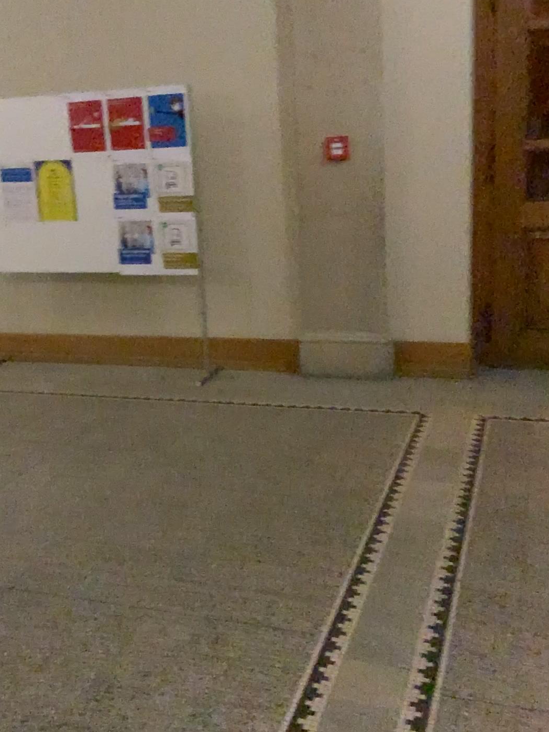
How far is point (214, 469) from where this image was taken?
4.11 m

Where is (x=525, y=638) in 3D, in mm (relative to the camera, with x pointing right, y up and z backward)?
(776, -844, -2676)

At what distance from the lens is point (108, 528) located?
3525 millimetres

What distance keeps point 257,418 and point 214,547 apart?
61.6 inches

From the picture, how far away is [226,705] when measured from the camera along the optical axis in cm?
240

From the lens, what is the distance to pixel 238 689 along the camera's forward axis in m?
2.46

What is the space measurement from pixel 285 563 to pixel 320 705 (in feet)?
2.72

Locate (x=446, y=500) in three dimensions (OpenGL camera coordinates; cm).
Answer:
(74, -58, -367)

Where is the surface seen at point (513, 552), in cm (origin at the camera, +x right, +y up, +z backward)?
(89, -70, -322)

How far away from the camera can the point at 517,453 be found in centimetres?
415

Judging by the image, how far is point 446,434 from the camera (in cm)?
447

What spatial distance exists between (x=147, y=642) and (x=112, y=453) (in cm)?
175

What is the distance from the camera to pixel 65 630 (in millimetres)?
2794

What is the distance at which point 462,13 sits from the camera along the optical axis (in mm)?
4914

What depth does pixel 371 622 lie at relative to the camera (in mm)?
2791
